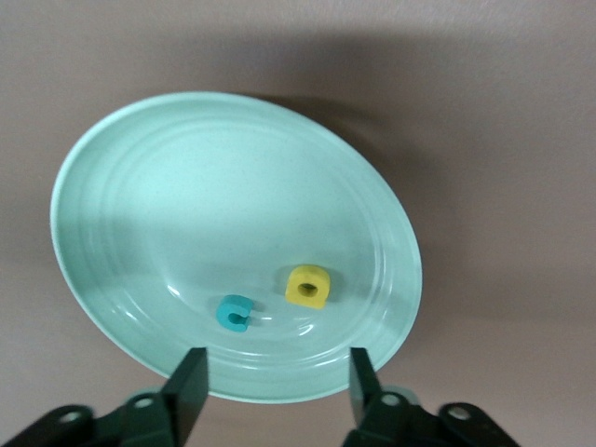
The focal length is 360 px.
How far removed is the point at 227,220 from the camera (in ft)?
0.654

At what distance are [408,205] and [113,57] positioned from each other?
0.159 meters

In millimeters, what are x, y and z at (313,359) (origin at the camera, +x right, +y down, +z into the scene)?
(8, 84, 229)

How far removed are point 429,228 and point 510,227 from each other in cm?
4.0

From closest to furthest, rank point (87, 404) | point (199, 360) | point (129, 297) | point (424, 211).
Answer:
point (199, 360) → point (424, 211) → point (129, 297) → point (87, 404)

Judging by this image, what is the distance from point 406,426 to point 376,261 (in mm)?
97

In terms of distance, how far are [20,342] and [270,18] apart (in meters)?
0.310

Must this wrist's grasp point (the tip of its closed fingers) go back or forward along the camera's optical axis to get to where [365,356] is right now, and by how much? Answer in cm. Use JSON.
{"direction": "back", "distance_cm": 1.8}

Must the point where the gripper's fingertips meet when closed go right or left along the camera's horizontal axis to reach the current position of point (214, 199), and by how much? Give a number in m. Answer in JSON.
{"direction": "left", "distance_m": 0.036}

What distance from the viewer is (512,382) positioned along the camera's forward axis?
234mm

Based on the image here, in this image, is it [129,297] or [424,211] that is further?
[129,297]

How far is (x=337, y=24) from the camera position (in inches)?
5.84

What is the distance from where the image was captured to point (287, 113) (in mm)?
145

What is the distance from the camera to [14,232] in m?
0.230

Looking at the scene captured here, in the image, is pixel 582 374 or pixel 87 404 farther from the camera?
pixel 87 404

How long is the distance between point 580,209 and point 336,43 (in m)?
0.140

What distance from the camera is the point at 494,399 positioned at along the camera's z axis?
244 millimetres

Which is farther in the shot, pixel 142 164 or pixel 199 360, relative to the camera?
pixel 142 164

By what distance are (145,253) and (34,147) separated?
0.271 ft

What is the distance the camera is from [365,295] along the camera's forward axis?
0.203 meters

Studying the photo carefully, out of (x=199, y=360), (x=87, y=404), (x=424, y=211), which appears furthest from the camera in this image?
(x=87, y=404)

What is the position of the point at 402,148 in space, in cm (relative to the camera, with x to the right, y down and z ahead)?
(4.8, -3.7, 17.0)

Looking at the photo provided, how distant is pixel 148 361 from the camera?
0.235 meters

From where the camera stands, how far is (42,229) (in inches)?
8.89

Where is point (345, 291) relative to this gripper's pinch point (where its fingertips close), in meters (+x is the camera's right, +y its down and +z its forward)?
(0.036, -0.026, 0.044)

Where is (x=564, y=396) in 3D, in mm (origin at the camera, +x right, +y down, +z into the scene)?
(172, 110, 234)

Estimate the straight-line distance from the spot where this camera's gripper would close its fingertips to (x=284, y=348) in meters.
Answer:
0.074
